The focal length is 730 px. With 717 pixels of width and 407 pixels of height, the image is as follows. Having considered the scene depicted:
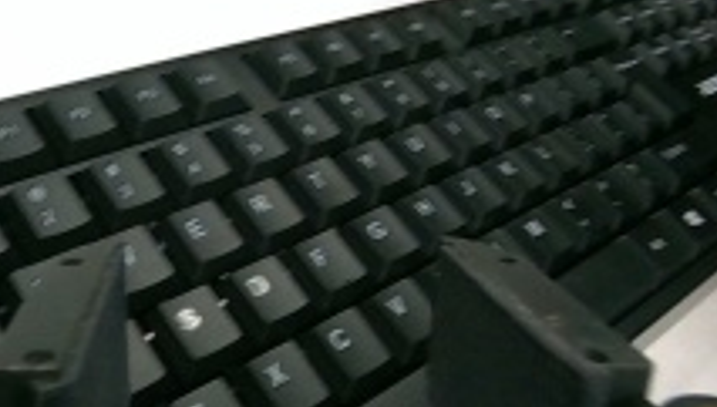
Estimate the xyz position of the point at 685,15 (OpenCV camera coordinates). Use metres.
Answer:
(0.135, -0.079, 0.346)

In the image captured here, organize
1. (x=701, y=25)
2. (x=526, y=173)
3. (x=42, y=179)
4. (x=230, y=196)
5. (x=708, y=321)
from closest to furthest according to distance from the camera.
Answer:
(x=42, y=179) < (x=230, y=196) < (x=526, y=173) < (x=708, y=321) < (x=701, y=25)

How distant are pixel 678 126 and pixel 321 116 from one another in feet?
0.494

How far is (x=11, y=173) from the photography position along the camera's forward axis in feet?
0.496

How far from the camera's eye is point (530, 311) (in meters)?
0.084

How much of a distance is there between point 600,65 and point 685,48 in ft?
0.193

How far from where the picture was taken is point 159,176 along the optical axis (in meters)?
0.170

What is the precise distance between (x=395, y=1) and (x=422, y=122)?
0.095m

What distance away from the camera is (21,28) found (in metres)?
0.210

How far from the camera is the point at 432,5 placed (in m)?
0.271

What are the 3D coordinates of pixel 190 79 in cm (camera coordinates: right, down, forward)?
(-4.5, -3.3, 19.0)

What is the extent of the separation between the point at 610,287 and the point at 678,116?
10.3cm

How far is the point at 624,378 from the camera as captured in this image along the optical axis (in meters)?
0.072

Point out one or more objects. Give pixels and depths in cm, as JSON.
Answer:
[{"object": "letter keys", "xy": [274, 287], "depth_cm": 15.9}]

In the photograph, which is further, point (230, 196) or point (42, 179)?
point (230, 196)

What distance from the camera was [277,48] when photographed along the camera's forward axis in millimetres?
213

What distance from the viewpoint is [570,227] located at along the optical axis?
0.219 m

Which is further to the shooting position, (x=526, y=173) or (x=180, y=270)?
(x=526, y=173)
